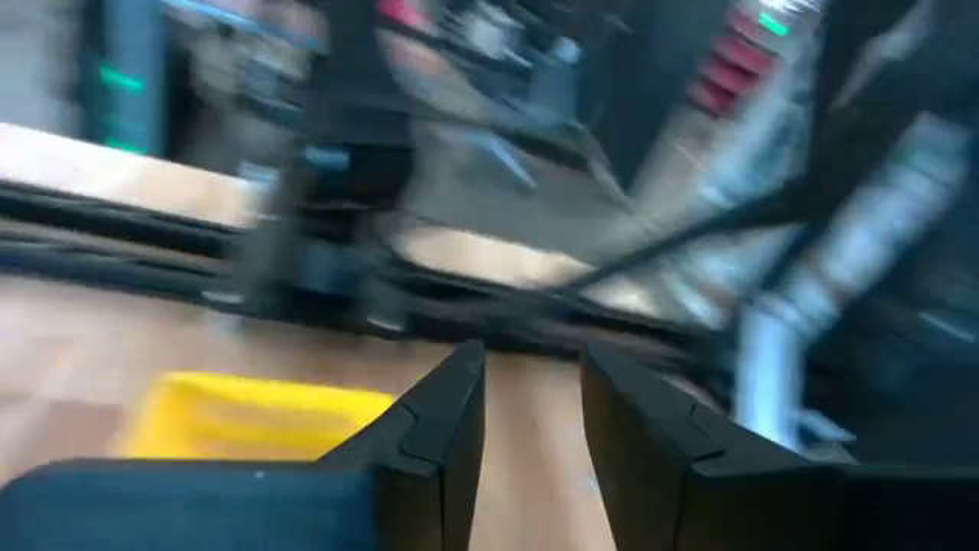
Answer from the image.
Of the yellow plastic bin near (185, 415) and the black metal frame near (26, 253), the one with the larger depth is the black metal frame.
